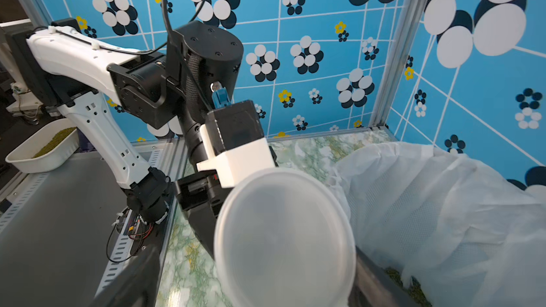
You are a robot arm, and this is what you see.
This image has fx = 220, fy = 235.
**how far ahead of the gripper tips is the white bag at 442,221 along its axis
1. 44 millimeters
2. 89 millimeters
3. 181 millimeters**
3

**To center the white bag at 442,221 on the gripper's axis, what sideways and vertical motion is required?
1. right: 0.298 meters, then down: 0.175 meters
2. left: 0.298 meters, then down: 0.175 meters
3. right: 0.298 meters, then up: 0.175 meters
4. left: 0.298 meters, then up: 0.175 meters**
1

